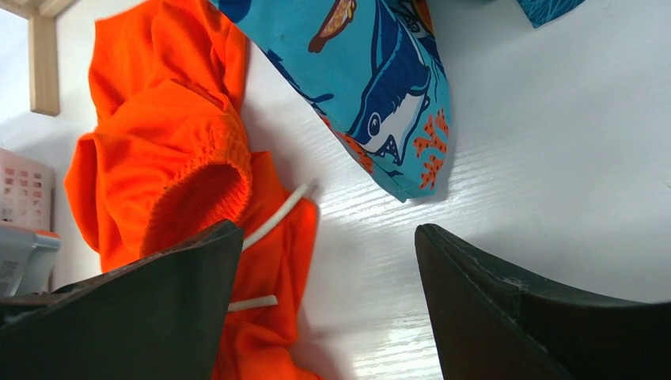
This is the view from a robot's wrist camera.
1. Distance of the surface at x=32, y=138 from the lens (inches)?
17.1
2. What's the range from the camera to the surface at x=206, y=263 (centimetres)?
10.9
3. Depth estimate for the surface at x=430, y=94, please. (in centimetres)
16.7
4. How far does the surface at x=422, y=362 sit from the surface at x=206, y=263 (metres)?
0.156
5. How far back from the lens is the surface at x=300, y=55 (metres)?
0.108
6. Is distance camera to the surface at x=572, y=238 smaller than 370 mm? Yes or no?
Yes.
